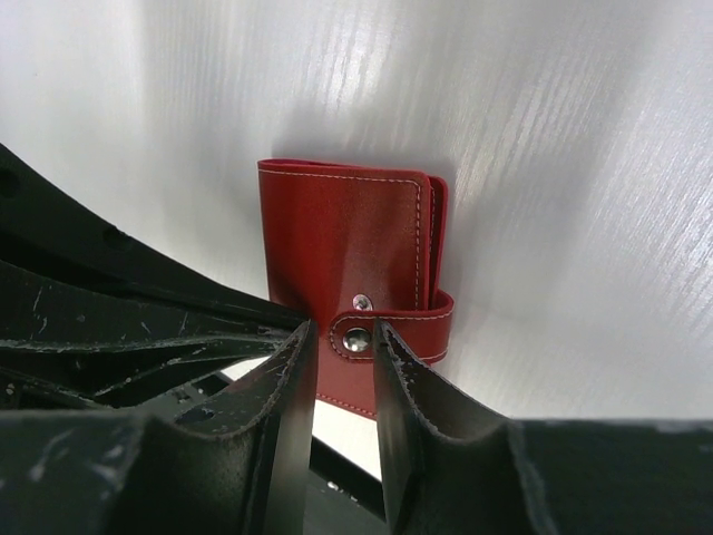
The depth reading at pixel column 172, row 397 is 11.4in.
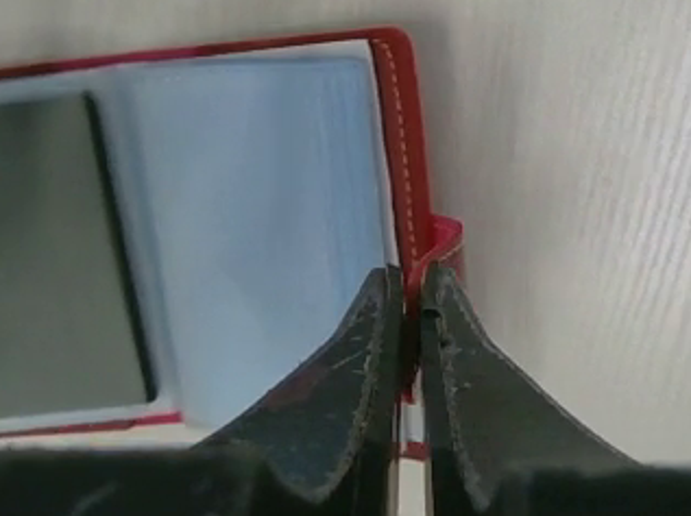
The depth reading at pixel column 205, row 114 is 8.5in.
